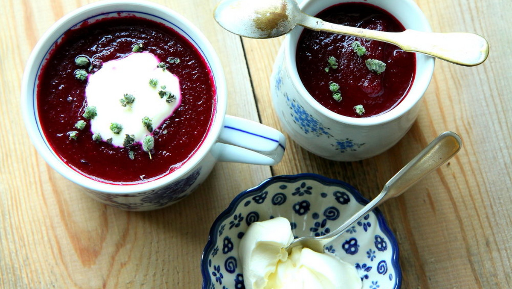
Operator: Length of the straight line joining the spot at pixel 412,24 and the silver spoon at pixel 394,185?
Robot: Approximately 83 millimetres.
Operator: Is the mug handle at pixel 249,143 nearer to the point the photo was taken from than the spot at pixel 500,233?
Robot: yes
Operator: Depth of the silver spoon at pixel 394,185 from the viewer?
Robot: Maybe 398 millimetres.
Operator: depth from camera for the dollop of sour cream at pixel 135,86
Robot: It's roughly 356 millimetres from the lens.
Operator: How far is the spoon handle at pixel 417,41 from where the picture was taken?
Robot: Its depth is about 359 millimetres.
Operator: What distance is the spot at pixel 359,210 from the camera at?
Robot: 409 millimetres from the camera.
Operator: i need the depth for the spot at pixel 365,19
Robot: Roughly 380 millimetres from the viewpoint.
